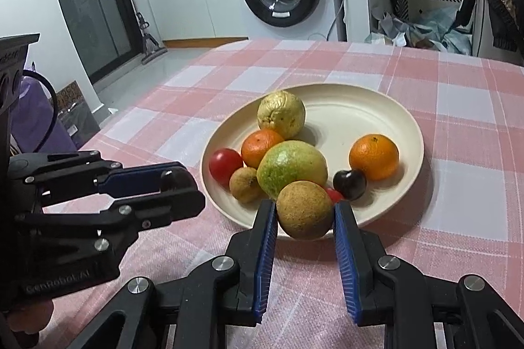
Is the width of the brownish fruit at (305,210) above 10 mm? Answer: Yes
Let me know the depth of the brownish fruit at (305,210). (Unit: mm) Answer: It's roughly 109 mm from the lens.
